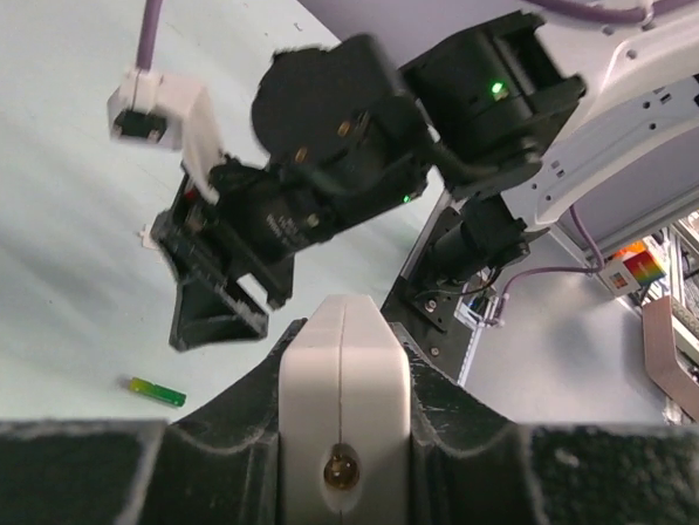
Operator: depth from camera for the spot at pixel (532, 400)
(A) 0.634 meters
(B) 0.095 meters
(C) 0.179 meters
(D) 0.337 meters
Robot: (A) 0.634 meters
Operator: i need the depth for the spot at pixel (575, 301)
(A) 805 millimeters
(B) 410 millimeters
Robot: (A) 805 millimeters
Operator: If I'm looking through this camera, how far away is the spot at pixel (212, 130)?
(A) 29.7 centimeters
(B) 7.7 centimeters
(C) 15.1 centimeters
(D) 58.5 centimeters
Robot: (A) 29.7 centimeters
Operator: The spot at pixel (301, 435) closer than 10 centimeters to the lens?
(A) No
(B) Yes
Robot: (B) Yes
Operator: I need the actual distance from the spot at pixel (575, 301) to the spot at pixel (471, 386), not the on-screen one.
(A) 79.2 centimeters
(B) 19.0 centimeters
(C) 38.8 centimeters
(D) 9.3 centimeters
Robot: (A) 79.2 centimeters
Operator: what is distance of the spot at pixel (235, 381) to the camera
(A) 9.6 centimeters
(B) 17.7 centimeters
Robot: (A) 9.6 centimeters
